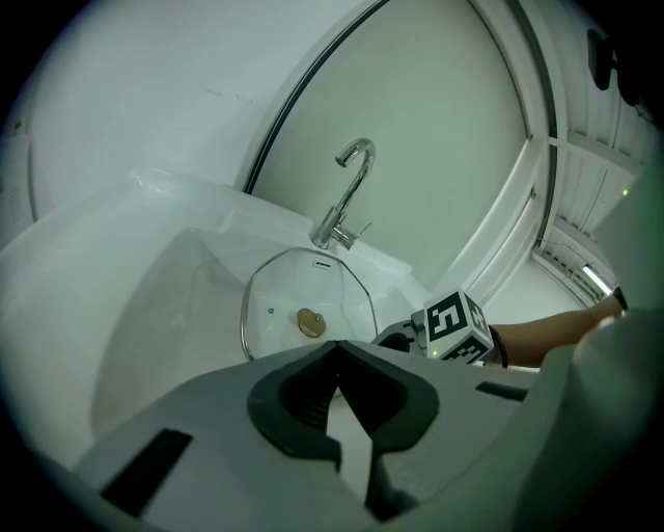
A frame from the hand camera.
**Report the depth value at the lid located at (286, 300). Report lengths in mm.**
383

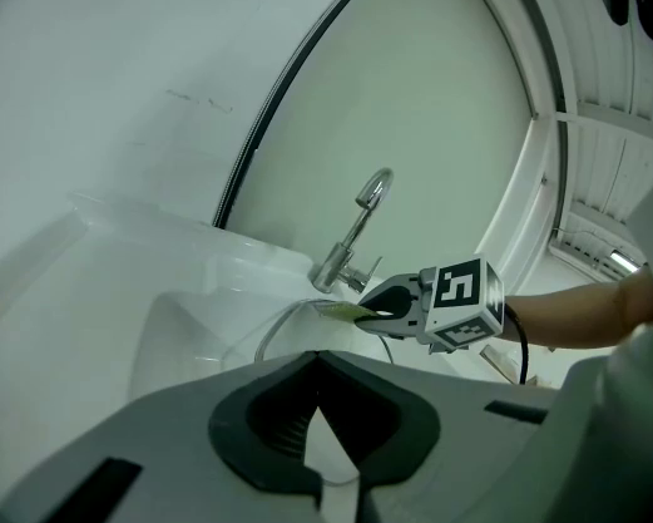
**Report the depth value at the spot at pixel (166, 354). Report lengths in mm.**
175

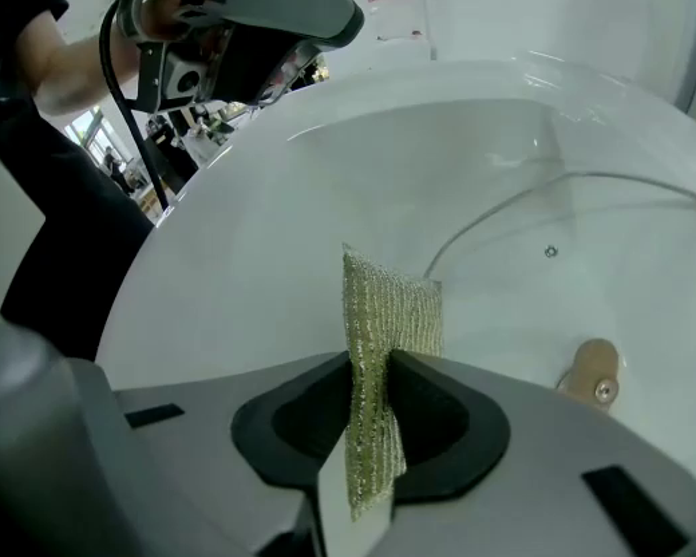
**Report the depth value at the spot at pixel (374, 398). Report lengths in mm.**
102

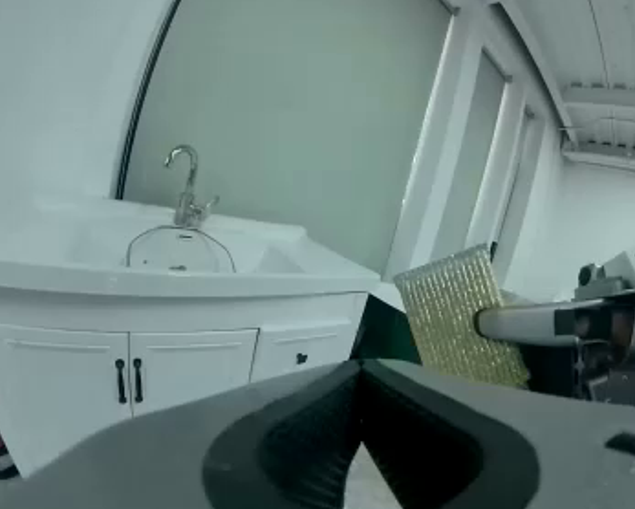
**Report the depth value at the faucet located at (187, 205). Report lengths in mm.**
903

